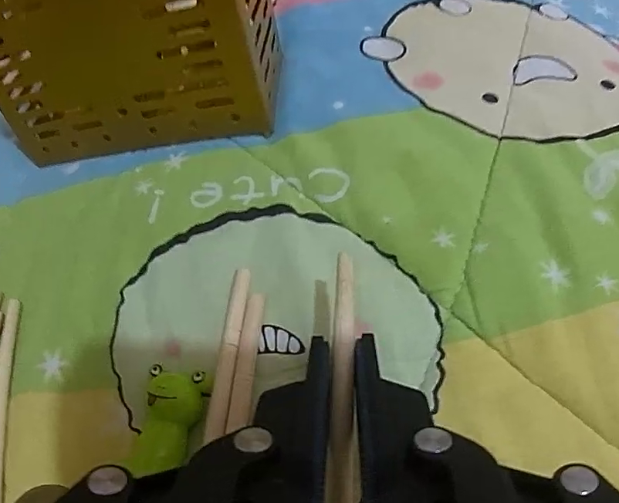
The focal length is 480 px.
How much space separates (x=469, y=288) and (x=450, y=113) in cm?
9.2

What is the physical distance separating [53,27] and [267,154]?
0.392ft

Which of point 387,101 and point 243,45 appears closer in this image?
point 243,45

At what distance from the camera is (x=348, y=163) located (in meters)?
0.198

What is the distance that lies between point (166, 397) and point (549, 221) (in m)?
0.144

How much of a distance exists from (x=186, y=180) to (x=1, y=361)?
0.381ft

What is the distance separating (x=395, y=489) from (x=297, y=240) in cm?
11.8

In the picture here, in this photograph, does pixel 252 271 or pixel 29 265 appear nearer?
pixel 252 271

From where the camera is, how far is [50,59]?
192 millimetres

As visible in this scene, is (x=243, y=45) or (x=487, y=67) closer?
(x=243, y=45)

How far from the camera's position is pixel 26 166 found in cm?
24.8

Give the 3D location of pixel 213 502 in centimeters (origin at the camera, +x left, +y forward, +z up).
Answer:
(1.4, 6.2, -3.7)

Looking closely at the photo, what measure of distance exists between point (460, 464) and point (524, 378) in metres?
0.074

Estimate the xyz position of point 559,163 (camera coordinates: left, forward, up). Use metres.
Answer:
(-0.101, 0.173, 0.035)

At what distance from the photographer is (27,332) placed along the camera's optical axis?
0.564 feet

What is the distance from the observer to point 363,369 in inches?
4.10

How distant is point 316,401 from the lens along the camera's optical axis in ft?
0.300

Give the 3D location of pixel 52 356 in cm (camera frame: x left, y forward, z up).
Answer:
(10.0, 16.3, -4.2)

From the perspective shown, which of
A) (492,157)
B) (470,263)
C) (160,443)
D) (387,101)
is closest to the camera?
(160,443)

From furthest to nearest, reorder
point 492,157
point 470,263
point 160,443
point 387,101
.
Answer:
point 387,101, point 492,157, point 470,263, point 160,443

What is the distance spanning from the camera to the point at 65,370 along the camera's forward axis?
0.520 ft

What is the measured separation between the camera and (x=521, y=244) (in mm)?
156

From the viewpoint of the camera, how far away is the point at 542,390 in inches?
4.96
